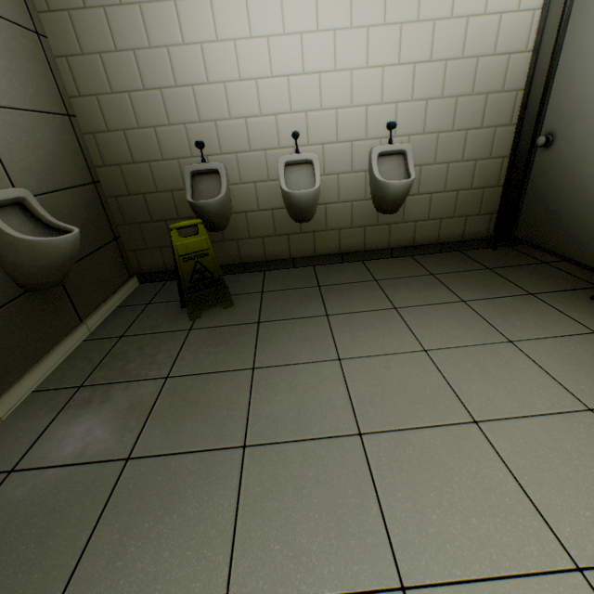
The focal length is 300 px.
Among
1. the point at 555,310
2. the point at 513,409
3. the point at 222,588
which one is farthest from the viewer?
the point at 555,310

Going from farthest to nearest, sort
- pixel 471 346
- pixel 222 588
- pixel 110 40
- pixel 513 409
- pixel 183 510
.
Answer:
pixel 110 40, pixel 471 346, pixel 513 409, pixel 183 510, pixel 222 588

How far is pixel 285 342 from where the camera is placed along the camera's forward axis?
1.92 m

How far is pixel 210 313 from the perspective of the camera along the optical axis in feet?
7.72

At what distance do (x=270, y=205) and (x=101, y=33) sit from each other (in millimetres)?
1690

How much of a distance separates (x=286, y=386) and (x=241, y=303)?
1.05 metres

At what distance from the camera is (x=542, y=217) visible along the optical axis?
2373 mm

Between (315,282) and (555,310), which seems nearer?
(555,310)

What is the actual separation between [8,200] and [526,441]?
109 inches

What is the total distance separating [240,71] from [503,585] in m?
3.10

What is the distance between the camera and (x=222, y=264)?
3.00 meters

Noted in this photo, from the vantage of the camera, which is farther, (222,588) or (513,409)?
(513,409)

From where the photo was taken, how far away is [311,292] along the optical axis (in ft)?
8.23

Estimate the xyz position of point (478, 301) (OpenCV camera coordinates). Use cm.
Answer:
(132, 3, 215)

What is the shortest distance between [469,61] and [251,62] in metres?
1.71

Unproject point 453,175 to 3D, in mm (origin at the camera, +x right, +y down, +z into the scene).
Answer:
(1435, -1111, 2725)

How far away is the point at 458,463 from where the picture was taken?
3.71ft

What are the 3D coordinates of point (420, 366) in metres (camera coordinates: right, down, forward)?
(0.67, 0.38, 1.61)

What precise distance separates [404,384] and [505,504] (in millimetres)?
590

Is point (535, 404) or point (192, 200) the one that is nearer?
point (535, 404)

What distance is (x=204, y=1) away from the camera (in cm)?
210

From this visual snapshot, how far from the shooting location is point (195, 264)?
2.21 m

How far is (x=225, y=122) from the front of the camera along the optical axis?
96.2 inches
